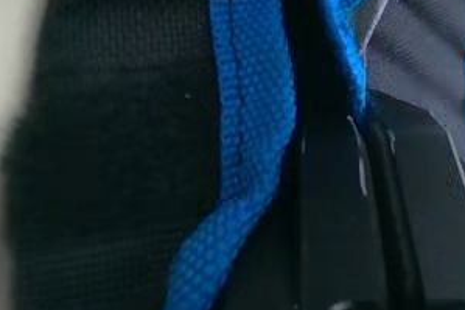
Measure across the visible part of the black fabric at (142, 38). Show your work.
Real span ≈ 2.6 cm
Edges: (39, 38), (209, 38)
Span in pixels = 209 − 39 = 170 px
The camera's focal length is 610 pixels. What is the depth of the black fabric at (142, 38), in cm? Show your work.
Distance = focal length × real span ÷ span in pixels = 610 × 2.6 ÷ 170 = 9.3 cm
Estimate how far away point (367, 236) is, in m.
0.060
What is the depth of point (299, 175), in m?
0.068
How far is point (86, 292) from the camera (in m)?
0.081
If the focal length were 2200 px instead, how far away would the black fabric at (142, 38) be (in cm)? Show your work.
Distance = focal length × real span ÷ span in pixels = 2200 × 2.6 ÷ 170 = 33.6 cm
